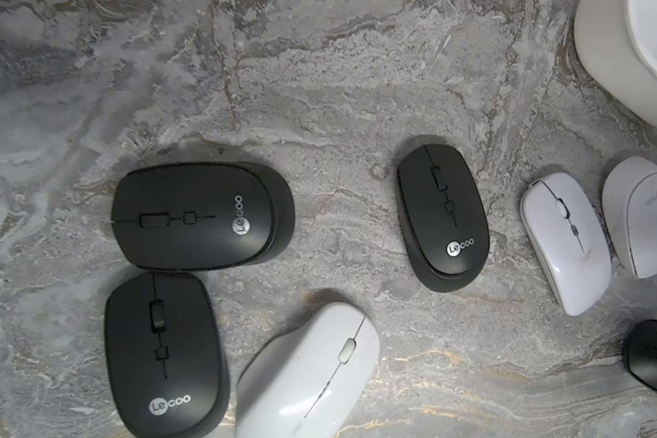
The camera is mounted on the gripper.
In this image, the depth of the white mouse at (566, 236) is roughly 31.6 centimetres.
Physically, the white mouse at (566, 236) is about 10.6 centimetres in length.
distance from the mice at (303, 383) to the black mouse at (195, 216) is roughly 11.0 centimetres
